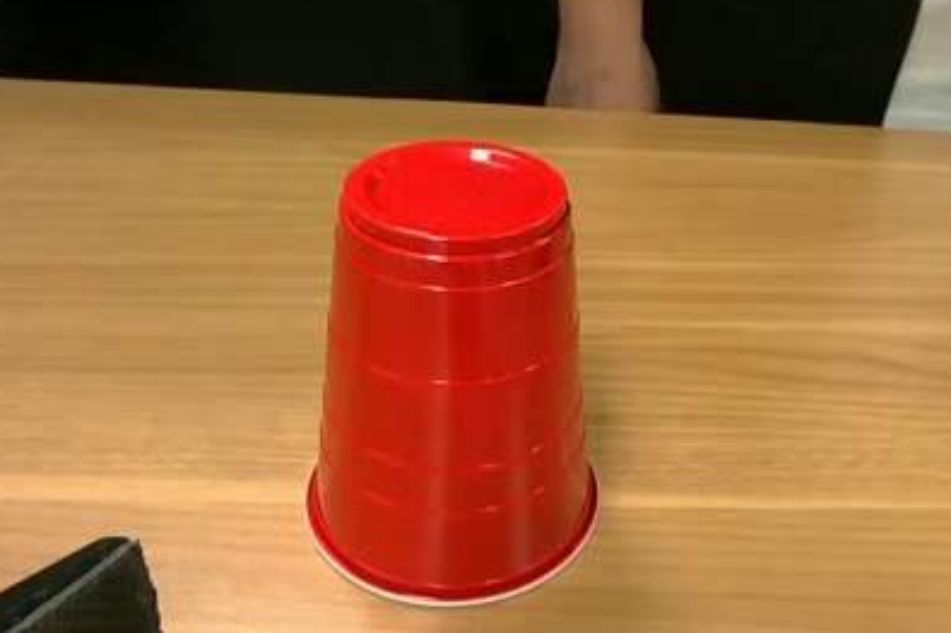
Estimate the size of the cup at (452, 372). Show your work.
Real span ≈ 13.4 cm
Edges: (452, 143), (452, 602)
Span in pixels = 602 − 143 = 459 px
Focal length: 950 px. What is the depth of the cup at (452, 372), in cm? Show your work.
Distance = focal length × real span / span in pixels = 950 × 13.4 / 459 = 27.7 cm
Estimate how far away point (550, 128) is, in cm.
58.4
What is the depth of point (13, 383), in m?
0.341
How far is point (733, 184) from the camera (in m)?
0.536
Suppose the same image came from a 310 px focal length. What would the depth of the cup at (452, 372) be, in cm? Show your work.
Distance = focal length × real span / span in pixels = 310 × 13.4 / 459 = 9.1 cm
